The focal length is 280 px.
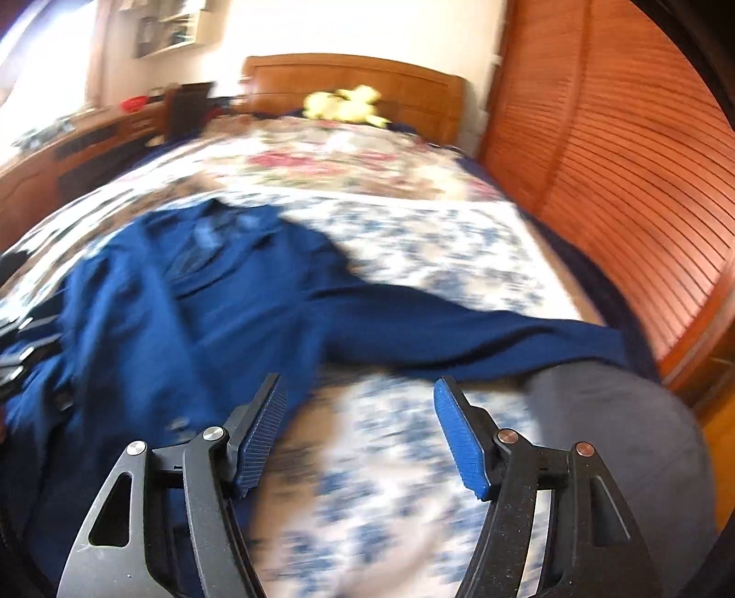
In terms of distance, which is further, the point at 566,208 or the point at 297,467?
the point at 566,208

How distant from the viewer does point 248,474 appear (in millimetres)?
67

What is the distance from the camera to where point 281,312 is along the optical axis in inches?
11.30

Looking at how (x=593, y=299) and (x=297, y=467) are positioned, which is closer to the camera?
(x=297, y=467)

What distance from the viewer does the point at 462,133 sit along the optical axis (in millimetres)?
1527

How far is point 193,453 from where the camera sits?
0.061m

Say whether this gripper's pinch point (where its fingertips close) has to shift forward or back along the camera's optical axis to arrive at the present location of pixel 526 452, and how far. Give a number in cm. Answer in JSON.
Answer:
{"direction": "back", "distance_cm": 6.6}

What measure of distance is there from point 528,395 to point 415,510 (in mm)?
166

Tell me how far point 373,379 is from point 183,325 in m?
0.216

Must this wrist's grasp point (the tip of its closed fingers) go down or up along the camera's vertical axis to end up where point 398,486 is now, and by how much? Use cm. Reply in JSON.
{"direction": "down", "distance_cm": 10.5}

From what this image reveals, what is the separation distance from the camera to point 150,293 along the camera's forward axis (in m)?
0.291

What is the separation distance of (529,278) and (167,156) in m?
1.275

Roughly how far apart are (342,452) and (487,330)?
0.196 meters

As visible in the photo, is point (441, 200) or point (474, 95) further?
point (474, 95)

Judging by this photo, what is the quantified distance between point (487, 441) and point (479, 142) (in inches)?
63.40

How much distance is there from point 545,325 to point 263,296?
319 millimetres

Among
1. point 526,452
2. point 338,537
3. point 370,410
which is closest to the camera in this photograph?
point 526,452

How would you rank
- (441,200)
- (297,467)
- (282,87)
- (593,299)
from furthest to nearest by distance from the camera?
1. (282,87)
2. (441,200)
3. (593,299)
4. (297,467)

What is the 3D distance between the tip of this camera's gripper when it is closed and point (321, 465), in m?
0.118

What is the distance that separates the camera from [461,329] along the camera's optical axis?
11.84 inches

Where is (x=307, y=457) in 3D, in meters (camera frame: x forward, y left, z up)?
(0.201, 0.042, -0.122)

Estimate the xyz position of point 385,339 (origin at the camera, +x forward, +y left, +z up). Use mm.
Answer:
(277, -26, -34)

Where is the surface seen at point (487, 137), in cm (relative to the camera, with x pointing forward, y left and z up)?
(119.4, -67.5, 88.7)

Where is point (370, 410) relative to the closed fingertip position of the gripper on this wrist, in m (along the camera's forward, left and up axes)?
(0.114, -0.008, -0.059)

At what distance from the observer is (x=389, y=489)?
18.5cm

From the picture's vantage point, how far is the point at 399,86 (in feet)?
4.372

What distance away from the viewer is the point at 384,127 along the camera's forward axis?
4.250 ft
